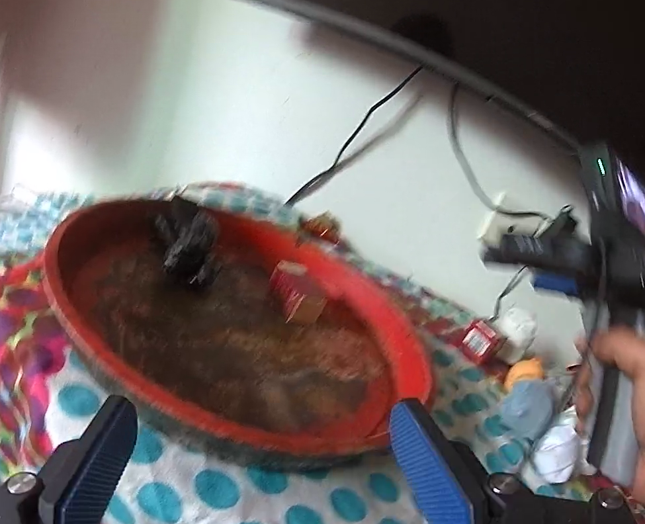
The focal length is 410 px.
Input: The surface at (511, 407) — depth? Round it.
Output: 36 centimetres
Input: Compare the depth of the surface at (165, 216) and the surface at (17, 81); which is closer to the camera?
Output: the surface at (165, 216)
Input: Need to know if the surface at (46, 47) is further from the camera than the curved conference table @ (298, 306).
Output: not visible
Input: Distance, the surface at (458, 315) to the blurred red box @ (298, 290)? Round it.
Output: 36 centimetres
